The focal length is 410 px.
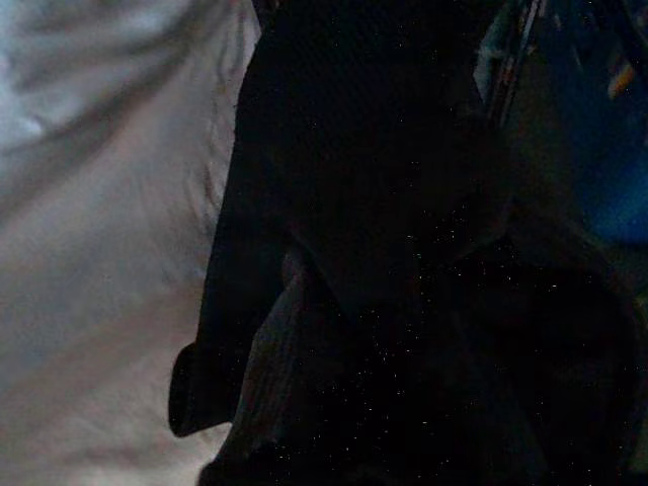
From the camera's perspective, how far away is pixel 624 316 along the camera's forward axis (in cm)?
8.0

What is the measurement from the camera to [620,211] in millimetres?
449

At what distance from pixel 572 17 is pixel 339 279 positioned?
711mm

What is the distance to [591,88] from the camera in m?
0.527

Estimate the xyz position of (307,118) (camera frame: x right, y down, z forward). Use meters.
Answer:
(-0.003, -0.020, 0.070)

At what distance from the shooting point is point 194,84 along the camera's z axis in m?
0.201

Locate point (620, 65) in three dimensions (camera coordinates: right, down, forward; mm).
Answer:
(340, -197, 467)

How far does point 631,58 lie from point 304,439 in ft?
1.869

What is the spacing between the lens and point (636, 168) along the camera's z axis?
42.2cm

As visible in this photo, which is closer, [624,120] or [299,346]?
[299,346]

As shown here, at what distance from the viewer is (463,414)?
2.22 inches

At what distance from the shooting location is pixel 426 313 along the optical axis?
0.062 m

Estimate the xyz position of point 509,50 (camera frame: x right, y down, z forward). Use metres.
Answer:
(0.262, -0.265, 0.575)

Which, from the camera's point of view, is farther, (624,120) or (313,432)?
(624,120)

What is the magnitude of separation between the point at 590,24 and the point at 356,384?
67.0cm

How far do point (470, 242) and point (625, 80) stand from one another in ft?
1.717

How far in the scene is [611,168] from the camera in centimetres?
46.9

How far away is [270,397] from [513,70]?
26.15 inches

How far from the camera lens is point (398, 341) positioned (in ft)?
0.197
